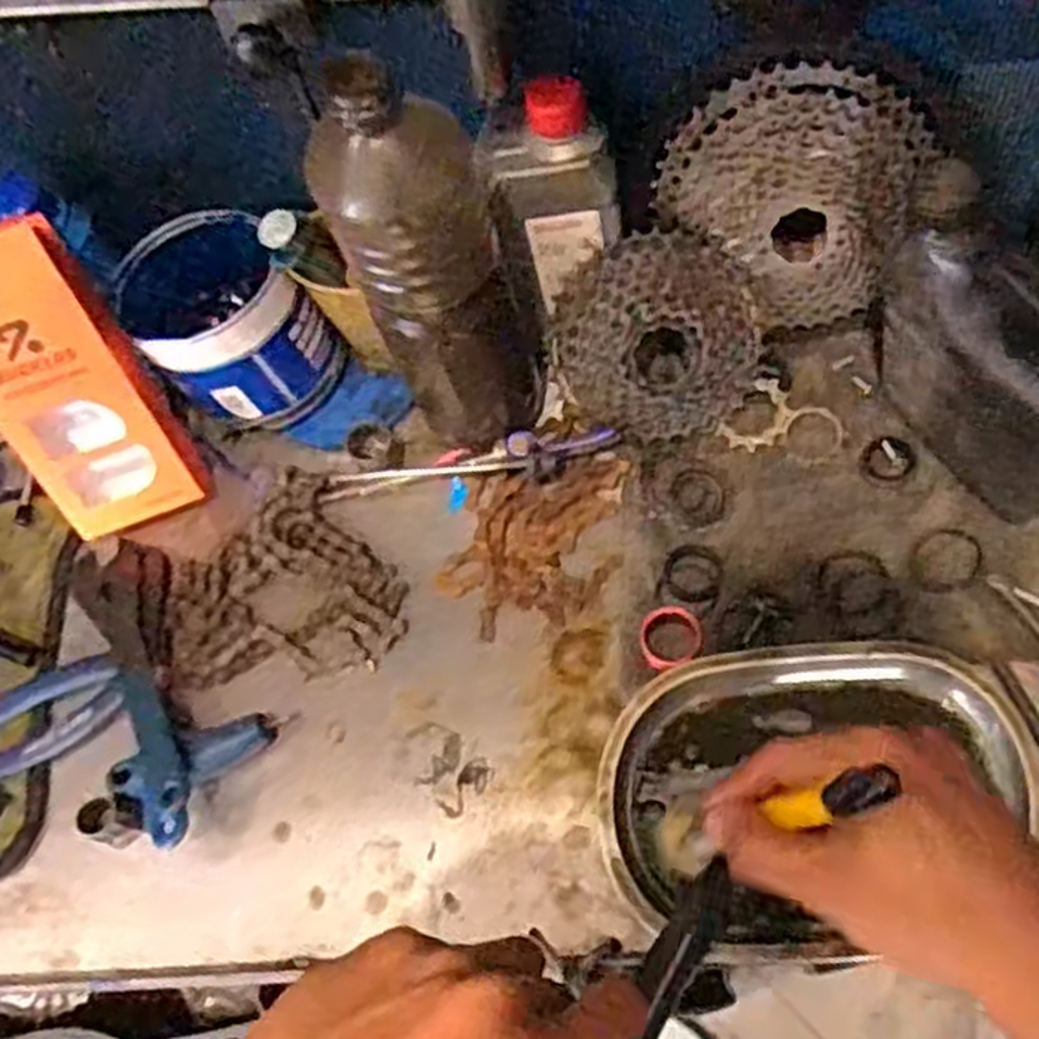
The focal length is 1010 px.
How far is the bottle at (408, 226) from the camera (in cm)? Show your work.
Endpoints: (338, 53), (513, 432)
Physical size: about 21.9 cm
Size in the image = sqrt((513 - 338)^2 + (432 - 53)^2) = 417 px
Depth = focal length * physical size / size in the image = 1010 * 21.9 / 417 = 53.0 cm
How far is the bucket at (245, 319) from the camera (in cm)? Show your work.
Endpoints: (159, 225), (297, 423)
Physical size: about 14.7 cm
Size in the image = sqrt((297 - 159)^2 + (423 - 225)^2) = 241 px
Depth = focal length * physical size / size in the image = 1010 * 14.7 / 241 = 61.6 cm
